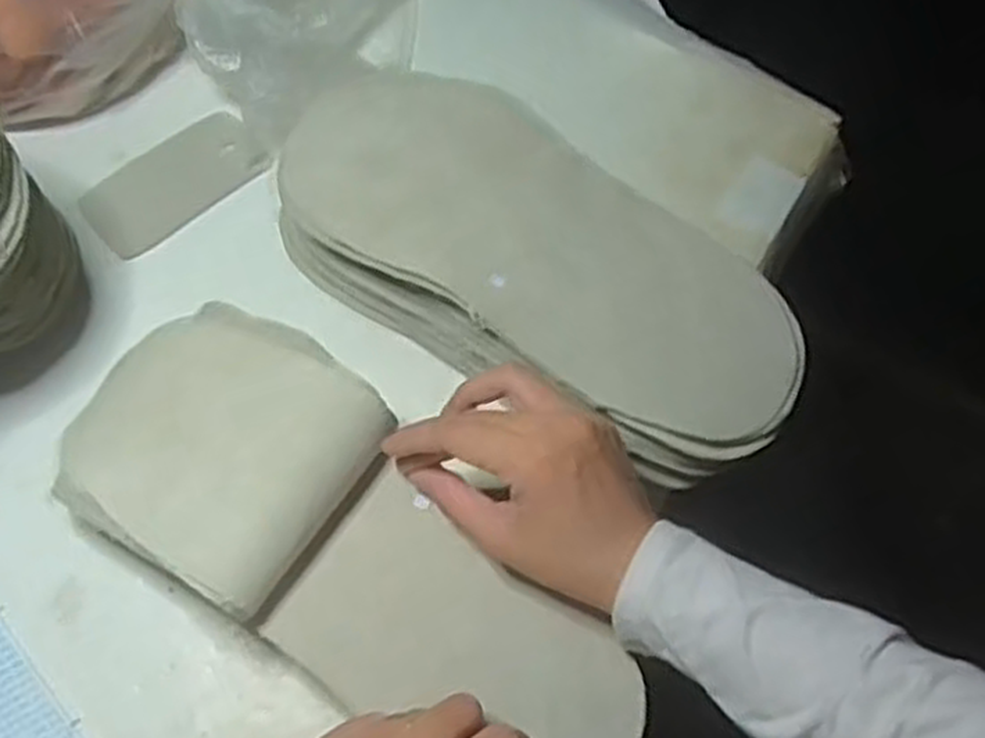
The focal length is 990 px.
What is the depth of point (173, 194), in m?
0.55
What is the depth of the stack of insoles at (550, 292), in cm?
50.5
